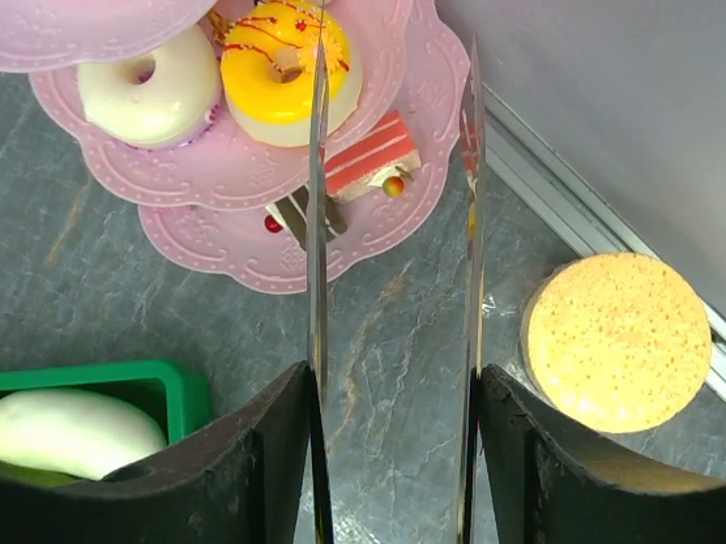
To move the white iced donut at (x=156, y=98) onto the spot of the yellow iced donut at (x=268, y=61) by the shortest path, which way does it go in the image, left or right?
Right.

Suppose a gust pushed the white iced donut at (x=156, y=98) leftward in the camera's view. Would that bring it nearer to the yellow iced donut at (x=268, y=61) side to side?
No.

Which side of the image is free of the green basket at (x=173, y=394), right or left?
Right.

